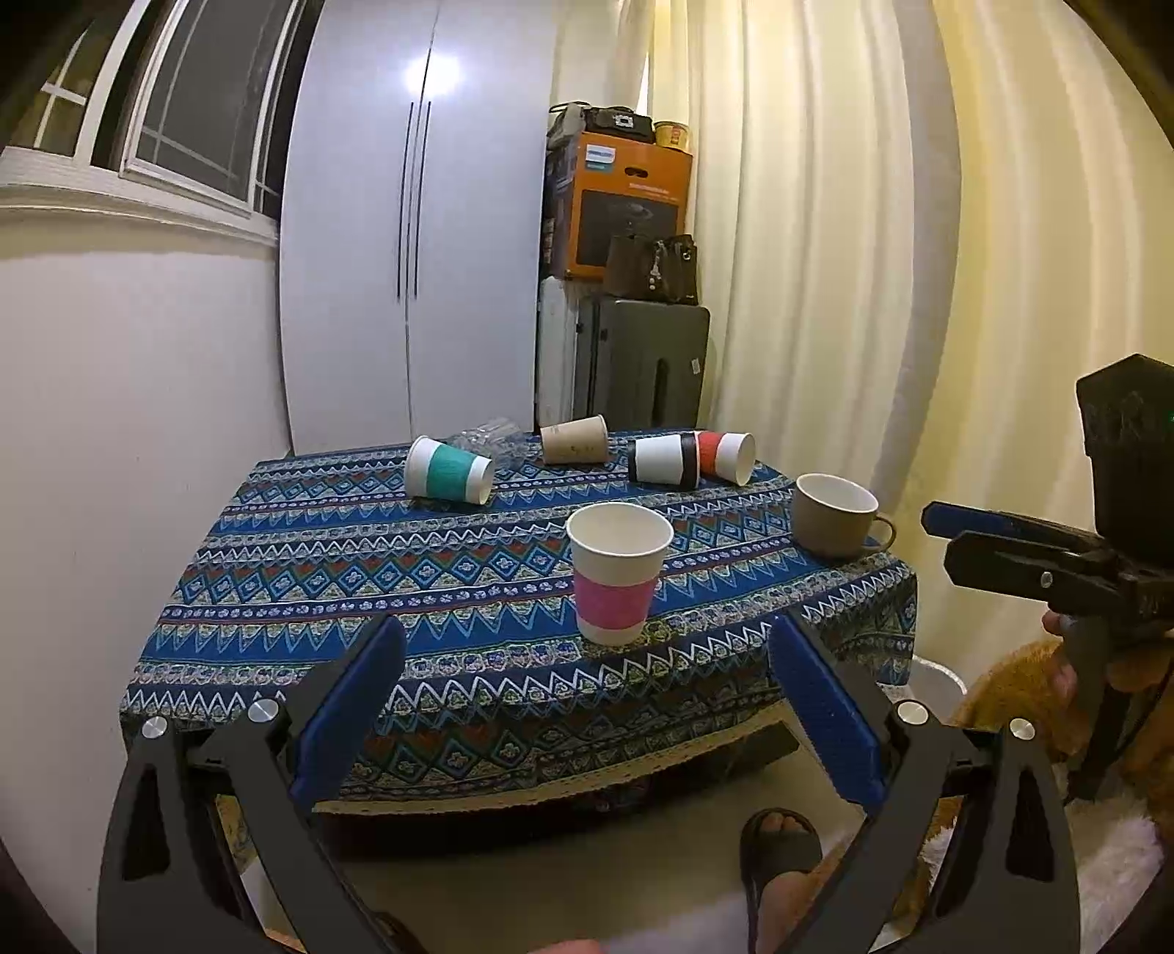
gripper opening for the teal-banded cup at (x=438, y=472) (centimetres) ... 5.9
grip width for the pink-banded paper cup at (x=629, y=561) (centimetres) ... 6.2
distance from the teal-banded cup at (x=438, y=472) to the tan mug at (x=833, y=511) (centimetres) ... 42.7
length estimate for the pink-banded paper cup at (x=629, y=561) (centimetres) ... 10.8
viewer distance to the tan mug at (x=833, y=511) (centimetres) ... 41.7
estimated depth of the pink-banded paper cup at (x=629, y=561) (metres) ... 0.288
